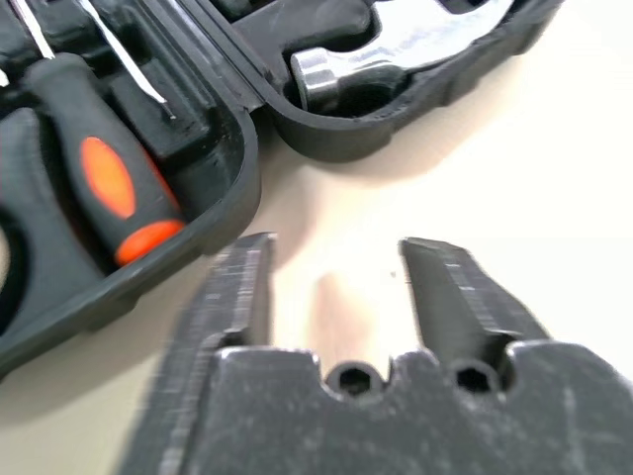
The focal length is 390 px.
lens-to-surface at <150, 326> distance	12.0 cm
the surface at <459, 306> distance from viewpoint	7.3 cm
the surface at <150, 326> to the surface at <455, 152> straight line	11.9 cm
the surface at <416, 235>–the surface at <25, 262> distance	11.7 cm
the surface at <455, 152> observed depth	14.0 cm
